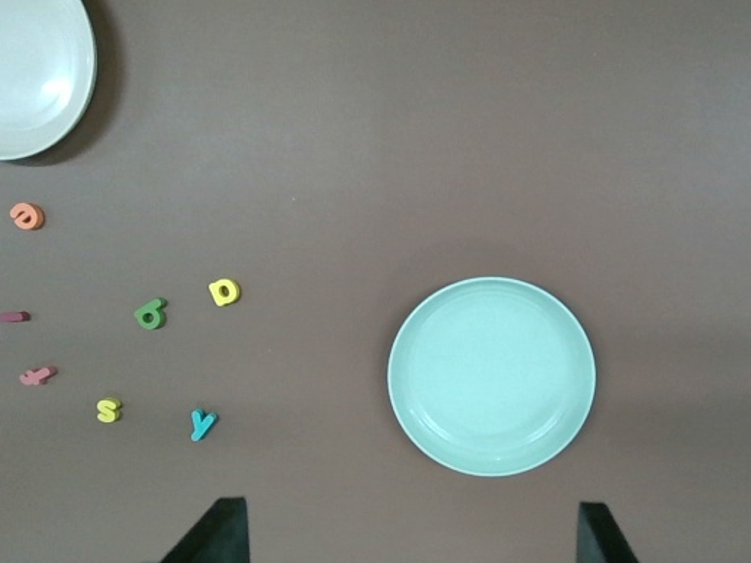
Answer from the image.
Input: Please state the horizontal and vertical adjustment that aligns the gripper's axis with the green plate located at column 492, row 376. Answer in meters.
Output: Go 0.052 m to the right and 0.053 m down.
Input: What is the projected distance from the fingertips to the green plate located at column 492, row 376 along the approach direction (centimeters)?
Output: Approx. 39.3 cm.
